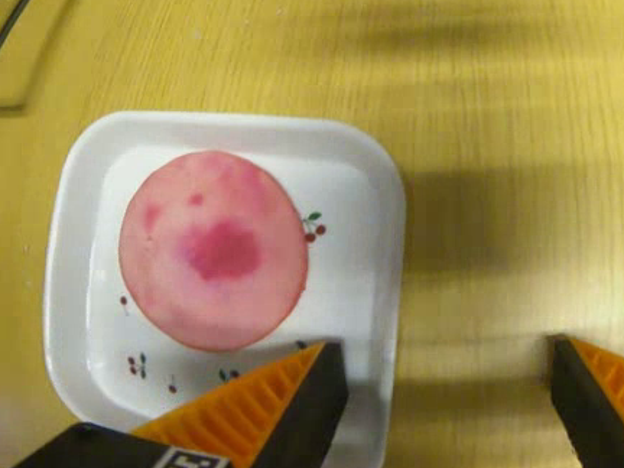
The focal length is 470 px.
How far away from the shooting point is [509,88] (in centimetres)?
16.3

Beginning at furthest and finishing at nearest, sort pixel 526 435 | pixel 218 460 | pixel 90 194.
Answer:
pixel 90 194
pixel 526 435
pixel 218 460

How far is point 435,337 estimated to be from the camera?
164mm

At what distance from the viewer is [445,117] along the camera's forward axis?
170mm

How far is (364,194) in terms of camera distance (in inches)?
6.92

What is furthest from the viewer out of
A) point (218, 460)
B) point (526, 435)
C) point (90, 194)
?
point (90, 194)

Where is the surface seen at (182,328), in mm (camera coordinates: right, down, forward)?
(-56, 46, 191)

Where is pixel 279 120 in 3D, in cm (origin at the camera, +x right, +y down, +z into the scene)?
(-1.4, -5.0, 18.1)

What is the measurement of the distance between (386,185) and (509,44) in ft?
0.28

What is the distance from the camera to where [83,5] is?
0.819 ft

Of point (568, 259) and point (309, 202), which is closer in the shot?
point (568, 259)

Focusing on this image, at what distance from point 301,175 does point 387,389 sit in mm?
97

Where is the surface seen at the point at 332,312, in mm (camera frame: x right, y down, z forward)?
(7, 33, 174)

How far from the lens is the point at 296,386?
0.14 meters

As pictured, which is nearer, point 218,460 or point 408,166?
point 218,460

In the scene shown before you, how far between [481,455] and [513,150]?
0.444 feet

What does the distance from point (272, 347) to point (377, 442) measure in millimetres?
57

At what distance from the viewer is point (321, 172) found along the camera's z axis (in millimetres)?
182

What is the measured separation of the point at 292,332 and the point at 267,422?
6.3 centimetres

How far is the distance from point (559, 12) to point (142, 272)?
0.723ft

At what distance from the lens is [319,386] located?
14.1 cm

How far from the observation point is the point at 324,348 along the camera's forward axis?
15.9 cm

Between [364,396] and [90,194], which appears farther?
[90,194]
